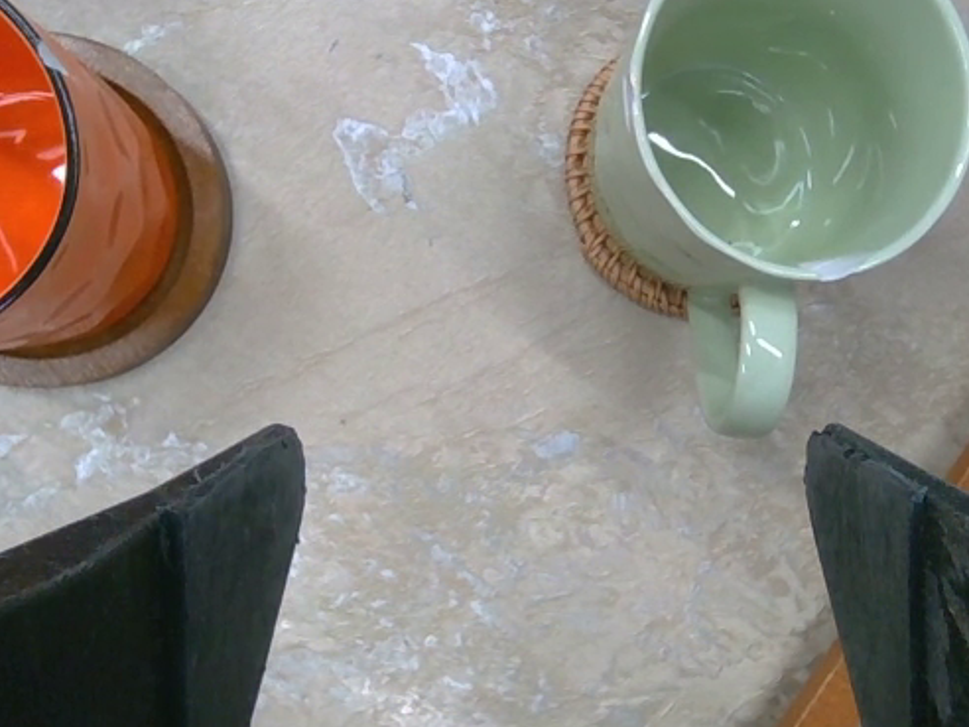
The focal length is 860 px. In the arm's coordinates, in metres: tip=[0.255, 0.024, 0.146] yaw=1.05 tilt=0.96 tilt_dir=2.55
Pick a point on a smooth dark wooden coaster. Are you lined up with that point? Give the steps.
Smooth dark wooden coaster: at (91, 359)
Going straight down, the gripper lands at: (517, 423)
Error right in the image ~ -0.134 m
Error up in the image ~ 0.020 m
Image right, in the arm's axes = (cos(yaw), sin(yaw)) = (cos(1.05), sin(1.05)) = (0.498, 0.867)
Image up, in the arm's axes = (-sin(yaw), cos(yaw)) = (-0.867, 0.498)
Move = error right * image right + error up * image up = -0.134 * (0.498, 0.867) + 0.020 * (-0.867, 0.498) = (-0.084, -0.106) m
New position = tip + move = (0.255, 0.024) + (-0.084, -0.106) = (0.171, -0.082) m
Length of the move = sqrt((-0.084)**2 + (-0.106)**2) = 0.135 m
Lined up (within 0.02 m)? 0.135 >= 0.02, so no
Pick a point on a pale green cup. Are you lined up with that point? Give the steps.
Pale green cup: at (788, 105)
Going straight down, the gripper lands at: (517, 423)
Error right in the image ~ 0.086 m
Error up in the image ~ 0.103 m
Image right, in the arm's axes = (cos(yaw), sin(yaw)) = (cos(1.05), sin(1.05)) = (0.498, 0.867)
Image up, in the arm's axes = (-sin(yaw), cos(yaw)) = (-0.867, 0.498)
Move = error right * image right + error up * image up = 0.086 * (0.498, 0.867) + 0.103 * (-0.867, 0.498) = (-0.046, 0.126) m
New position = tip + move = (0.255, 0.024) + (-0.046, 0.126) = (0.209, 0.150) m
Length of the move = sqrt((-0.046)**2 + 0.126**2) = 0.134 m
Lined up (within 0.02 m)? 0.134 >= 0.02, so no
